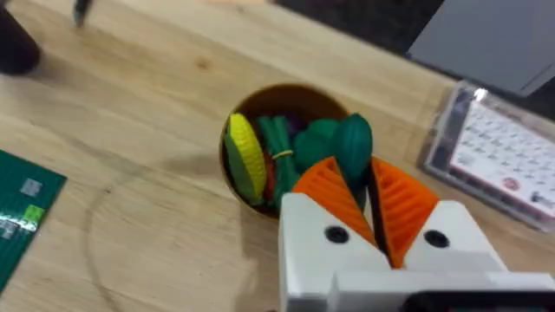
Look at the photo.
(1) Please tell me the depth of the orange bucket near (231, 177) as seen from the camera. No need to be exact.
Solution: 30 cm.
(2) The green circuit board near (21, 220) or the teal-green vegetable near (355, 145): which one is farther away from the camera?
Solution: The green circuit board.
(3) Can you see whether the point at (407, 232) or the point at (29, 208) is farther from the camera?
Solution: The point at (29, 208).
